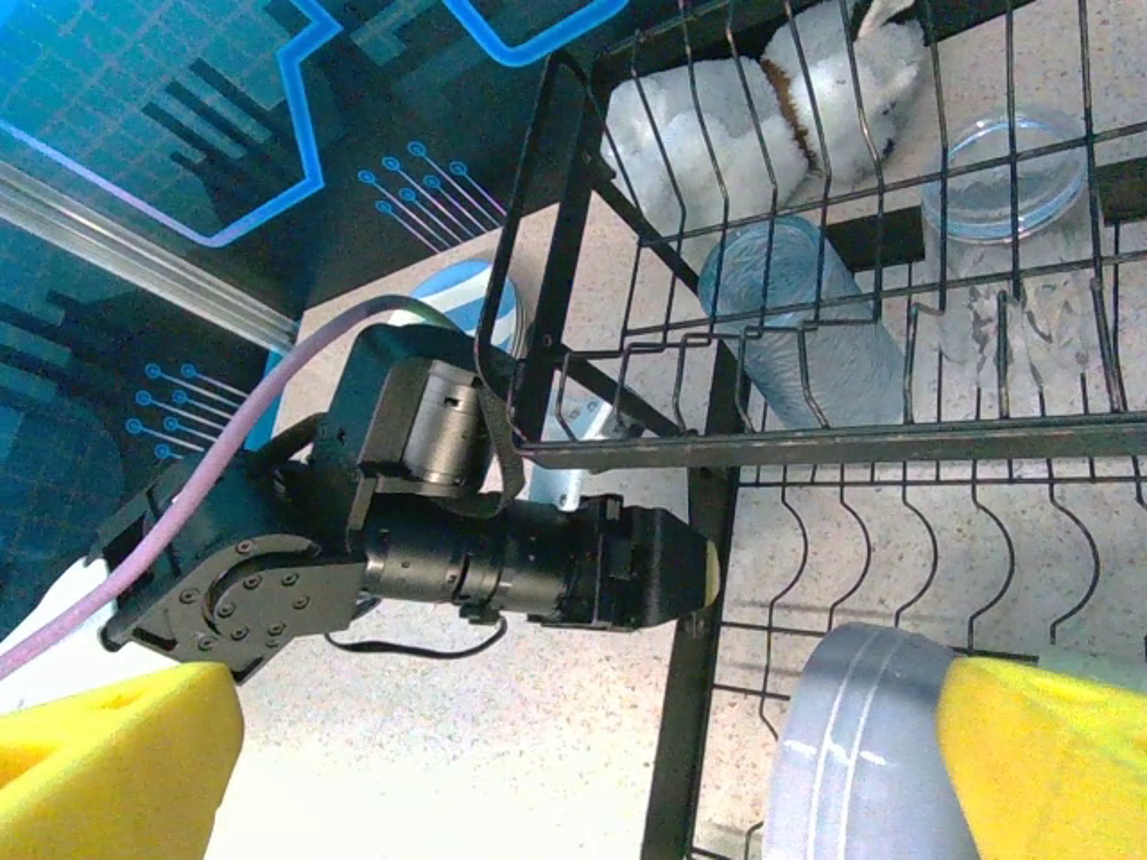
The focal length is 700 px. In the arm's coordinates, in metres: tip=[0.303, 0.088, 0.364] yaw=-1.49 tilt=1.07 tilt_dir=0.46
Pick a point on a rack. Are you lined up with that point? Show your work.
Rack: at (1006, 482)
Spot straight below the gripper: (910, 763)
Gap right in the image ~ 0.051 m
Gap up in the image ~ 0.140 m
Image right, in the arm's axes = (cos(yaw), sin(yaw)) = (cos(-1.49), sin(-1.49)) = (0.081, -0.997)
Image up, in the arm's axes = (-sin(yaw), cos(yaw)) = (0.997, 0.081)
Move = gap right * image right + gap up * image up = 0.051 * (0.081, -0.997) + 0.140 * (0.997, 0.081) = (0.144, -0.040) m
New position = tip + move = (0.303, 0.088) + (0.144, -0.040) = (0.447, 0.048) m
Length of the move = sqrt(0.144**2 + (-0.040)**2) = 0.149 m
Lined up (within 0.02 m)? 0.149 >= 0.02, so no
